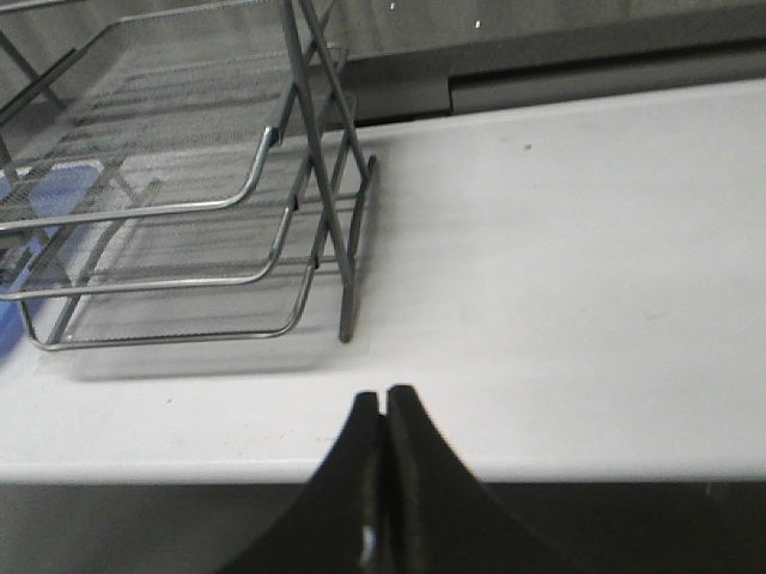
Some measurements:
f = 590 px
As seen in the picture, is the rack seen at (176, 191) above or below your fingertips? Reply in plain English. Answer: The rack seen at (176, 191) appears above the fingertips in the picture.
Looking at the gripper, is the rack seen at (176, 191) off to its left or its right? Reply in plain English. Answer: Left, as far as I can tell.
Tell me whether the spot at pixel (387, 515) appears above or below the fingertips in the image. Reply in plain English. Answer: In the image, the spot at pixel (387, 515) is below the fingertips.
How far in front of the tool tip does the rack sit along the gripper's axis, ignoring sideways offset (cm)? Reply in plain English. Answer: 30.9 cm forward.
